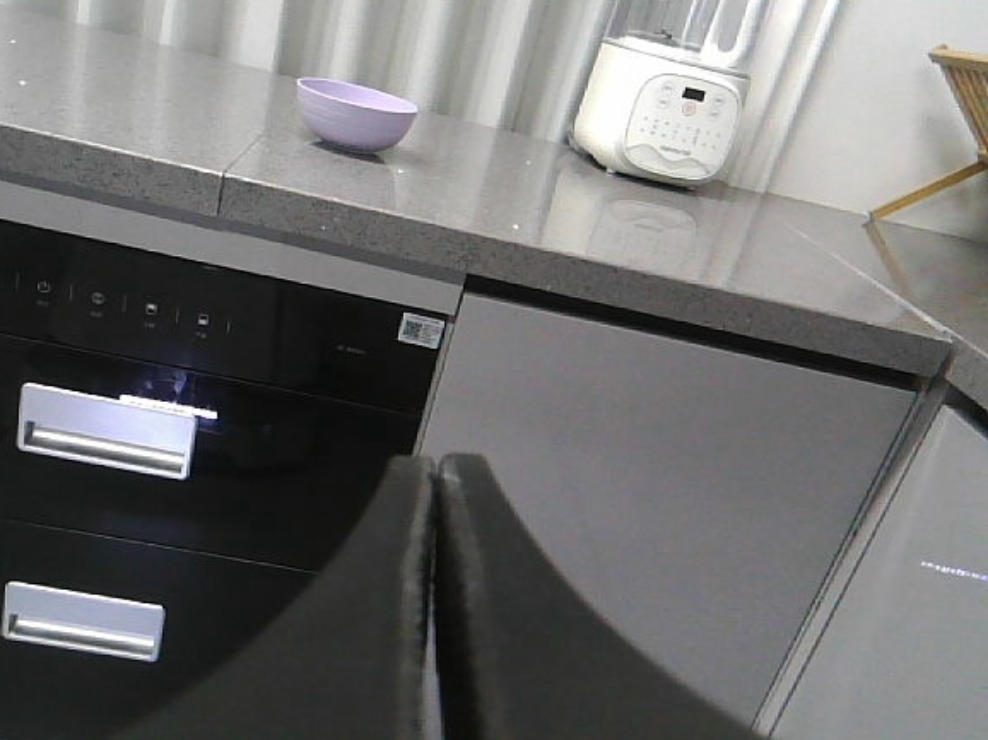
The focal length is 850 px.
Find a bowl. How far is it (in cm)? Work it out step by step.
Location: (359, 118)
Edges: (297, 101), (406, 132)
Span in the image = sqrt((406 - 297)^2 + (132 - 101)^2) = 113 px
Physical span: about 12.0 cm
Distance from the camera = focal length * physical span / span in the image = 850 * 12.0 / 113 = 90.3 cm
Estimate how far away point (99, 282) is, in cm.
78.9
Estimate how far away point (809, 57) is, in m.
1.33
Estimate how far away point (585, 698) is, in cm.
6.4
